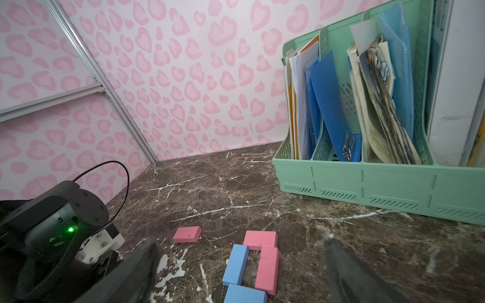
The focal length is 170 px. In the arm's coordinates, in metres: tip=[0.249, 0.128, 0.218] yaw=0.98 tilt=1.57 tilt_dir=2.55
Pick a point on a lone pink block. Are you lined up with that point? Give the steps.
Lone pink block: at (186, 234)
Spot straight below the gripper: below the picture
Error right in the picture ≈ -0.199 m
Error up in the picture ≈ 0.206 m
Picture right, in the arm's axes = (cos(yaw), sin(yaw)) = (cos(0.98), sin(0.98)) = (0.557, 0.830)
Picture up, in the arm's axes = (-sin(yaw), cos(yaw)) = (-0.830, 0.557)
Move = error right × picture right + error up × picture up = -0.199 × (0.557, 0.830) + 0.206 × (-0.830, 0.557) = (-0.282, -0.050) m
Goal = tip + move = (0.249, 0.128) + (-0.282, -0.050) = (-0.033, 0.078) m
Distance to move = √((-0.282)² + (-0.050)²) = 0.286 m
Lined up (within 0.02 m)? 0.286 ≥ 0.02, so no
